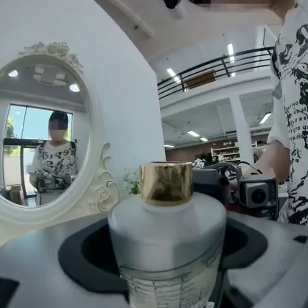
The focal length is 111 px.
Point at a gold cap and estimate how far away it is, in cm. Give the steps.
Position in the image: (166, 183)
Edge pixels: (166, 162), (166, 206)
Size in the image = 206 − 162 = 44 px
True size ≈ 3.1 cm
Distance = focal length × true size ÷ size in the image = 111 × 3.1 ÷ 44 = 7.8 cm
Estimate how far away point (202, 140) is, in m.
5.500
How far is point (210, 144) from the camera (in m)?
5.442
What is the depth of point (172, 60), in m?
3.354
